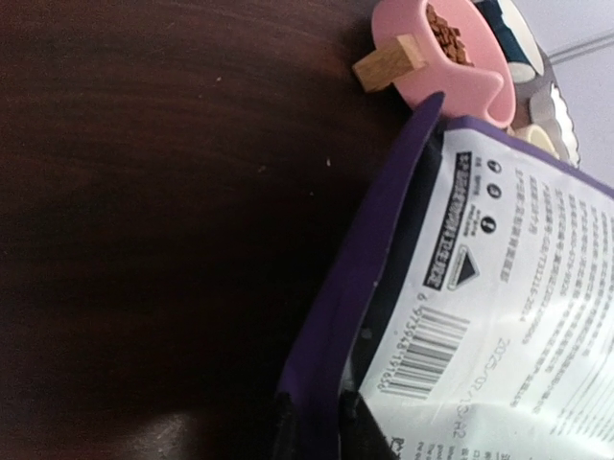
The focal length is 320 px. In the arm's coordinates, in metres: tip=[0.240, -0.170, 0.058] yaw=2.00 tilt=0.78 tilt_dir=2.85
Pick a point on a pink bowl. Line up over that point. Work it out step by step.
Pink bowl: pixel (481, 91)
Spot straight below the gripper: (254, 368)
Offset right in the picture ≈ 0.094 m
Offset up in the picture ≈ 0.141 m
Picture right, in the arm's axes = (cos(yaw), sin(yaw)) = (cos(2.00), sin(2.00)) = (-0.416, 0.909)
Picture up, in the arm's axes = (-sin(yaw), cos(yaw)) = (-0.909, -0.416)
Move = offset right × picture right + offset up × picture up = 0.094 × (-0.416, 0.909) + 0.141 × (-0.909, -0.416) = (-0.167, 0.027) m
Goal = tip + move = (0.240, -0.170) + (-0.167, 0.027) = (0.073, -0.143) m
Length of the move = √((-0.167)² + 0.027²) = 0.169 m
Already lined up (within 0.02 m)? 0.169 ≥ 0.02, so no
